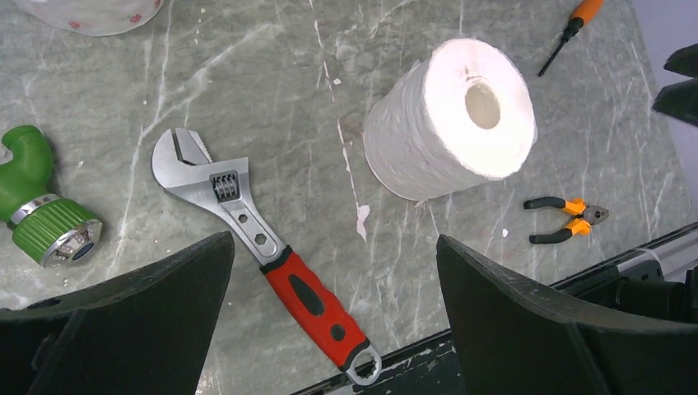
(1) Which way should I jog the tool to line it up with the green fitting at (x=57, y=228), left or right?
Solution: Left.
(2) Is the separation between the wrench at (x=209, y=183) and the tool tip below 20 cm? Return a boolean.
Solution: True
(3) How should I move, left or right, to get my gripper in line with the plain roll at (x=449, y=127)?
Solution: Right.
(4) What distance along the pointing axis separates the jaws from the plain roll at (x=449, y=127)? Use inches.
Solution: 4.7 in.
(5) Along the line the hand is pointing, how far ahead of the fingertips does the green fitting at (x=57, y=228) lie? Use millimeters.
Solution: 34 mm.
